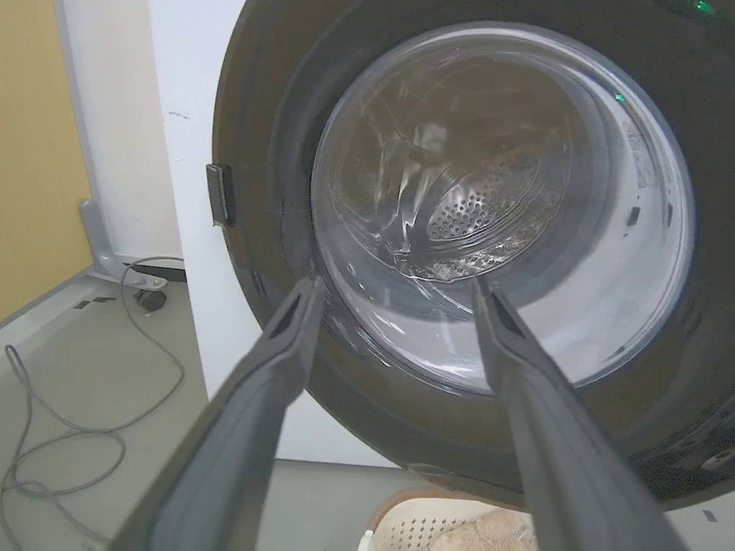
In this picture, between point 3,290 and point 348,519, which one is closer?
point 348,519

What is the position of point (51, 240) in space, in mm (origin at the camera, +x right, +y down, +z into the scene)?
(-720, -80, 888)

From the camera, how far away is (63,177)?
2.908ft

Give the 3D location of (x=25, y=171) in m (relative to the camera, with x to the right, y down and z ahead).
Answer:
(-0.708, -0.215, 0.798)

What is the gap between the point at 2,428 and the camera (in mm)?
682

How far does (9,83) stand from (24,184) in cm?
19.7

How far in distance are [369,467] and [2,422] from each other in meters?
0.662

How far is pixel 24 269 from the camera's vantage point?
2.742ft

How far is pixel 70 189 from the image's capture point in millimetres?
910

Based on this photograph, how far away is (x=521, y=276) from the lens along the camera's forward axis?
43.8cm

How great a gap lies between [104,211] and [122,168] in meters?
0.143

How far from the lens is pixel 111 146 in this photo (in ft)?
3.073

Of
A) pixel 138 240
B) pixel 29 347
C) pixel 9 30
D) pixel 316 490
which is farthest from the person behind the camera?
pixel 138 240

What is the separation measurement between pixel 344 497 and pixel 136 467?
0.342m

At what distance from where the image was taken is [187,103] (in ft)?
1.183

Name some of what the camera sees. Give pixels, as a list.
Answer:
- steel drum (483, 219)

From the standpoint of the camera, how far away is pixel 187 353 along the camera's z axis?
864 millimetres

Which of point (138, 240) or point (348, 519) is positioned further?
point (138, 240)
